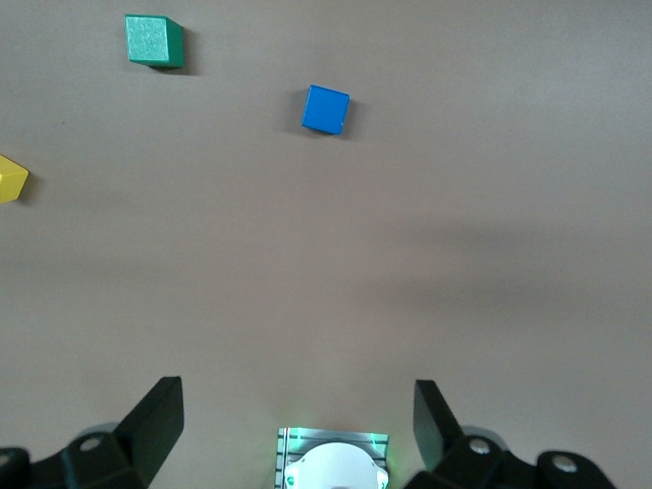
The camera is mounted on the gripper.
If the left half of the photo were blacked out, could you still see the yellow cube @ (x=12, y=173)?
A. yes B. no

B.

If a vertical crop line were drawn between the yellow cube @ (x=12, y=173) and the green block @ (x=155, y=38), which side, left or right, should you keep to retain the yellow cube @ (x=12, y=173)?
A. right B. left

B.

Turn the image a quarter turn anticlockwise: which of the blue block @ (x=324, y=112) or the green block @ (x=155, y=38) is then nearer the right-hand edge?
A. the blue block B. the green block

A.

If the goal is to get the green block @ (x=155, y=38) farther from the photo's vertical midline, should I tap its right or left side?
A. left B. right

B.

